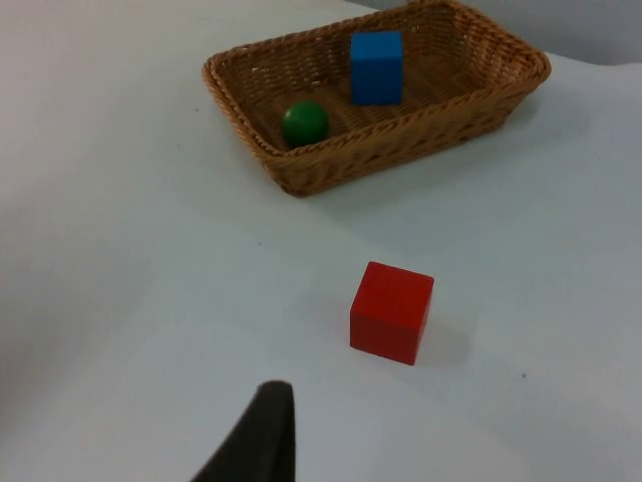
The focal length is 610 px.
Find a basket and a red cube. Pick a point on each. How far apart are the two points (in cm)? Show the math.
Basket: at (421, 136), depth ≈ 55.6 cm
Red cube: at (391, 312), depth ≈ 41.3 cm
Gap in the image plane ≈ 15.4 cm
Depth gap = 55.6 - 41.3 = 14.3 cm
Distance = √(gap in the image plane² + depth gap²) = √(15.4² + 14.3²) = 21.0 cm
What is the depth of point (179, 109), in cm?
65.5
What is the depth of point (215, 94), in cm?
56.4
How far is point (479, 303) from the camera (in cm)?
47.6
